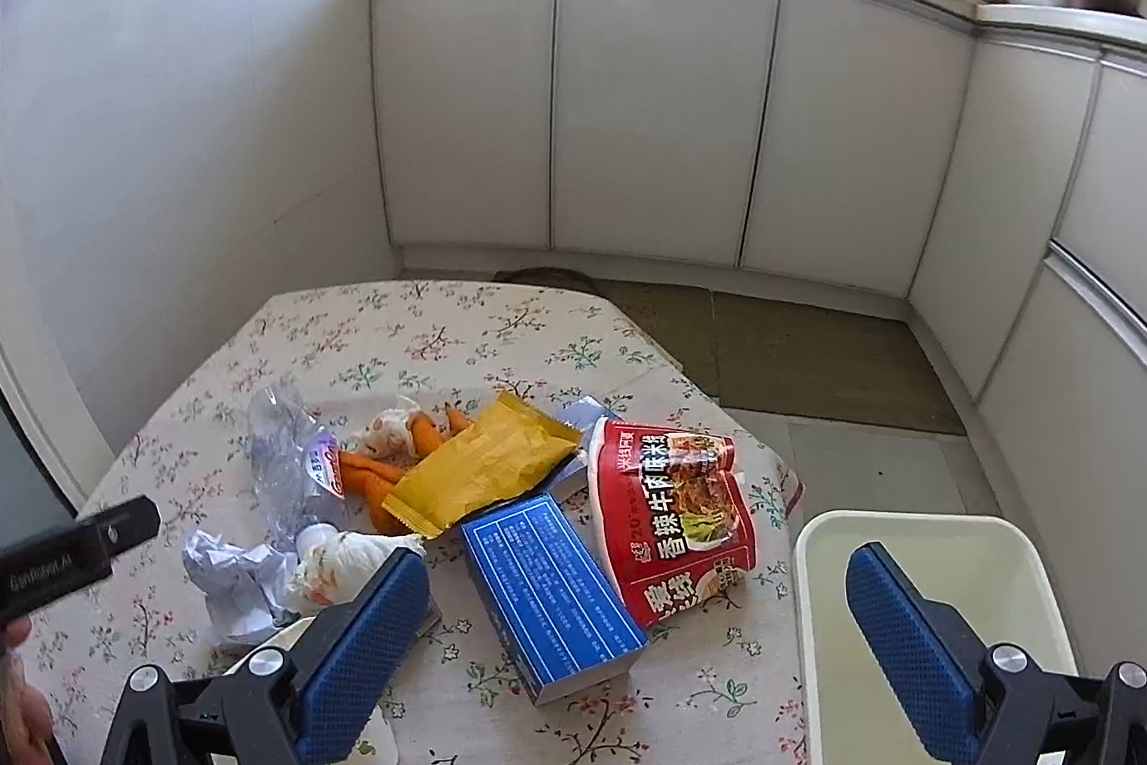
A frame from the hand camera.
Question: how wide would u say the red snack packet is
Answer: 8.2 centimeters

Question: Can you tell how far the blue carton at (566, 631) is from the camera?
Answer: 22.8 centimeters

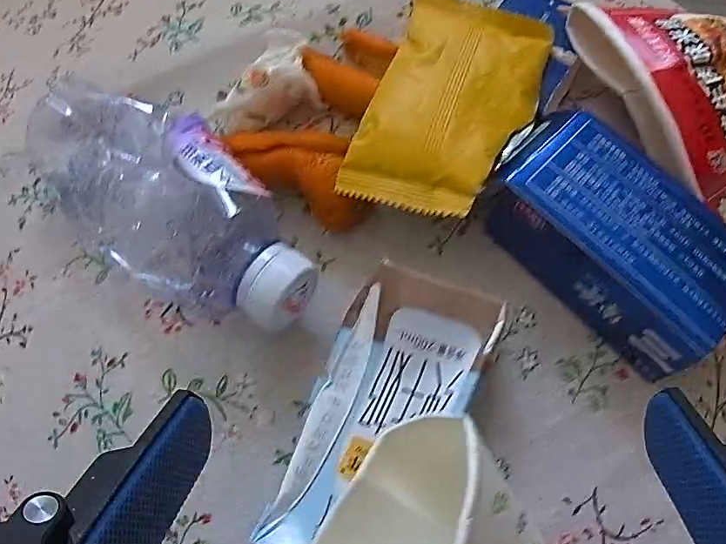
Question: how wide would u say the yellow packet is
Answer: 6.2 centimeters

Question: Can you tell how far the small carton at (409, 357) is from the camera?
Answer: 18.8 centimeters

